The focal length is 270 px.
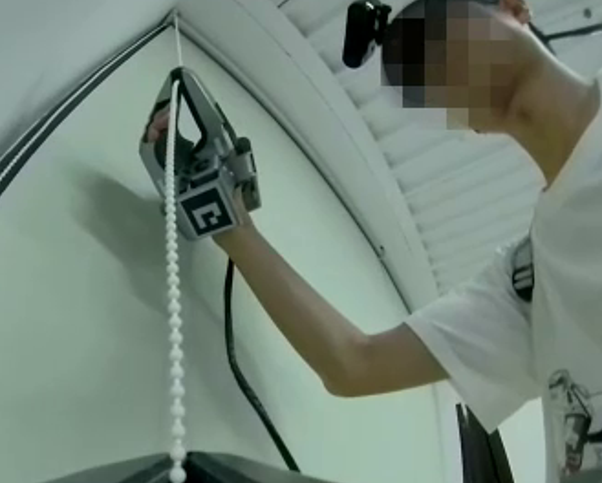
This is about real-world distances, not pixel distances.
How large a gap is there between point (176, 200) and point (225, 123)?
0.112 m

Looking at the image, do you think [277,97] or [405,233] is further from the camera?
[405,233]

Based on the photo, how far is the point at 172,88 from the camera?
0.897 feet

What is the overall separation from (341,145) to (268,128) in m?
0.470

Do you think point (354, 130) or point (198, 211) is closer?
point (198, 211)

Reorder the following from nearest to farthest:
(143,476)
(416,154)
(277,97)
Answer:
(143,476) < (277,97) < (416,154)

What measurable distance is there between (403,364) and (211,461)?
0.329 metres

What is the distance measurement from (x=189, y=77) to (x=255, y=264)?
0.226m

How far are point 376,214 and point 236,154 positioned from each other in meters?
1.465

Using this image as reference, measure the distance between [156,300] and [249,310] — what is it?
0.537ft

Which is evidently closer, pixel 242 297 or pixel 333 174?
pixel 242 297

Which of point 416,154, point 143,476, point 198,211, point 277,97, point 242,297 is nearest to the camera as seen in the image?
point 143,476

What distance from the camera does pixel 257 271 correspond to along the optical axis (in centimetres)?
34.7

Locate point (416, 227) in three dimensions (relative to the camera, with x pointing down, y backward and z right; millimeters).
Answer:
(-118, -2153, 832)

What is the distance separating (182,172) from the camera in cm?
28.5

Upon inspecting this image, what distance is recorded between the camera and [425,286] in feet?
8.103

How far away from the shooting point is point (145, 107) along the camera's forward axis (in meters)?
0.425

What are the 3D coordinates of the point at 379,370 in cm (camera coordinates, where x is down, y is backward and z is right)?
(15.7, -34.8, 11.0)

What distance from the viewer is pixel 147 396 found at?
193mm

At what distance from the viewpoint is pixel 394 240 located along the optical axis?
189.8 cm

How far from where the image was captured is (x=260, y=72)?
1.047 m

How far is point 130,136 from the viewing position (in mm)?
353

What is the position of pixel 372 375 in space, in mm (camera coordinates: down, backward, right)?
(166, -348, 102)
